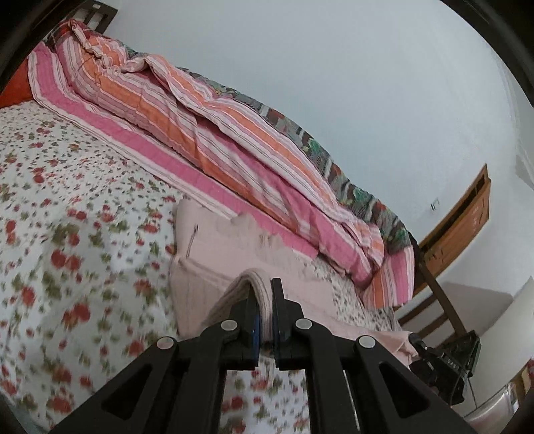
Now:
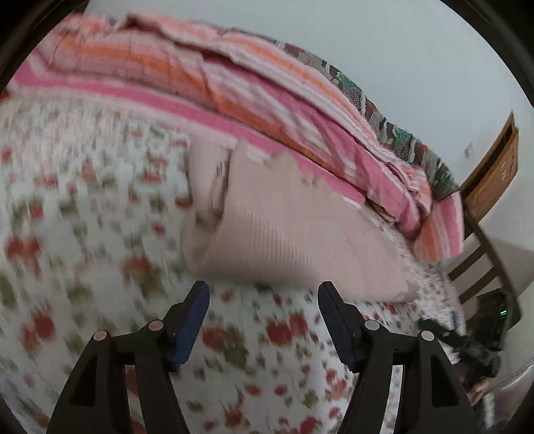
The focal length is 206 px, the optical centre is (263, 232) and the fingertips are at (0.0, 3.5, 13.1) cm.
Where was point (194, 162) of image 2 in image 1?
[180, 220]
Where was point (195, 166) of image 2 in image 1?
[180, 223]
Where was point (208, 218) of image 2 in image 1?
[185, 263]
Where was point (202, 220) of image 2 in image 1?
[182, 263]
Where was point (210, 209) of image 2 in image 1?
[186, 257]
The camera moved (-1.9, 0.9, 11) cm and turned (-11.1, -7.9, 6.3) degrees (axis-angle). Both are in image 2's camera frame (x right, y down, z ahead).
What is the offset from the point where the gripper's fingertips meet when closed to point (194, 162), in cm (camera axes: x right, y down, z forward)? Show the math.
Same point in image 1: (180, 220)
Lens distortion: too large to triangulate
Depth by eye ≈ 21.5 cm
Right of the camera ≈ -7.9 cm
Down from the camera ≈ -7.9 cm
From the fingertips = (right, down, depth) − fingertips = (-7.9, -7.9, 21.5) − (0.0, 3.5, 13.1) = (-7.9, -11.4, 8.4) cm
If I closed now, would that point be between the fingertips? no
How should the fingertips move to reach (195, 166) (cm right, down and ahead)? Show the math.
Same point in image 1: (180, 223)
Lens distortion: too large to triangulate
Depth by eye ≈ 21.1 cm
Right of the camera ≈ -7.6 cm
Down from the camera ≈ -7.3 cm
From the fingertips = (right, down, depth) − fingertips = (-7.6, -7.3, 21.1) − (0.0, 3.5, 13.1) = (-7.6, -10.8, 8.0) cm
If I closed now, would that point be between the fingertips? no
